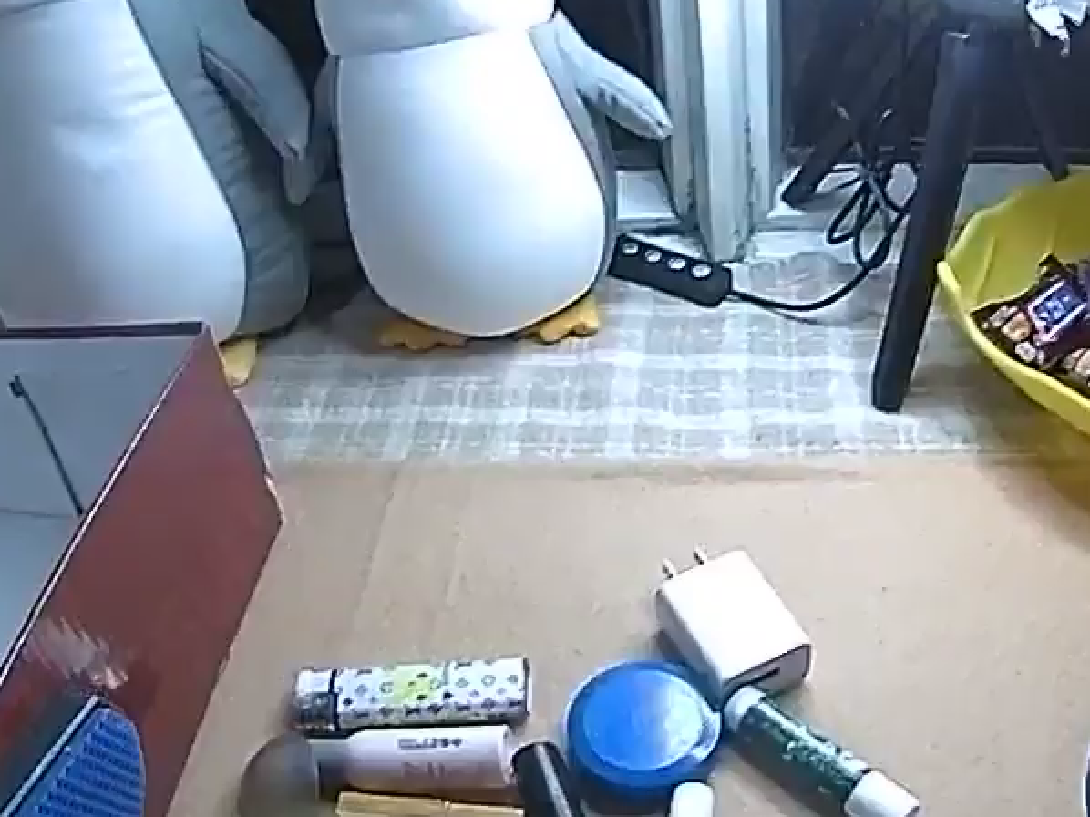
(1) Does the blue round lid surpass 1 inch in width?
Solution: Yes.
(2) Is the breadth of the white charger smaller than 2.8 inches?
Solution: Yes.
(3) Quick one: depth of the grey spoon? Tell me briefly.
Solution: From where the picture was taken, the grey spoon is about 13.1 inches away.
